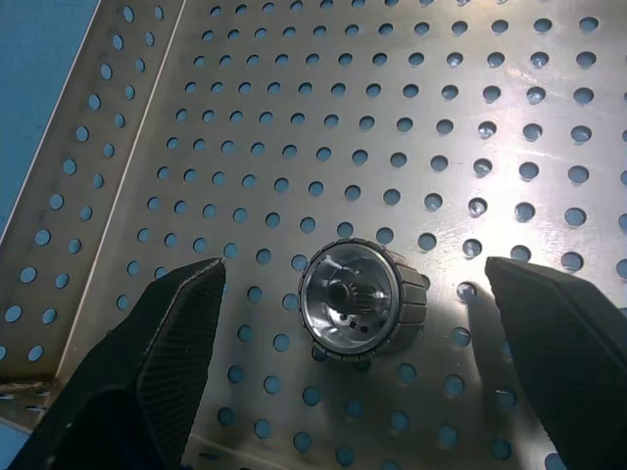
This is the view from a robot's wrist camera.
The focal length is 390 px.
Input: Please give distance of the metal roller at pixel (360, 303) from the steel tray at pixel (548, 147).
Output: The distance is about 0.086 meters.
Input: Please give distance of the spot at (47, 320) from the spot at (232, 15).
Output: The distance is about 0.161 meters.
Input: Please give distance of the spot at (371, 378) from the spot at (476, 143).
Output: The distance is about 0.090 meters.
